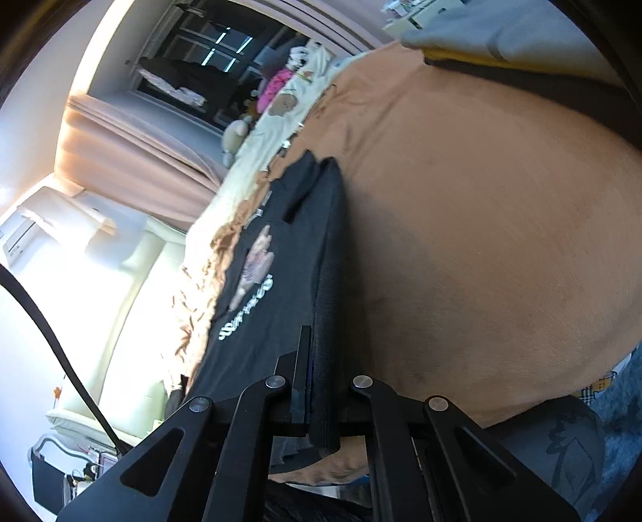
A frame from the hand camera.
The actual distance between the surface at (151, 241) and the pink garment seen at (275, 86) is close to five feet.
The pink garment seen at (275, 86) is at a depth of five feet.
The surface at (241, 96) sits five feet from the camera.
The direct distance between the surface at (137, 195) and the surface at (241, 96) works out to four feet.
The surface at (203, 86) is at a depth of five feet.
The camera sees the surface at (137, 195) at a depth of five feet.
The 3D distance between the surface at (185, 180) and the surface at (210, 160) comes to one foot.
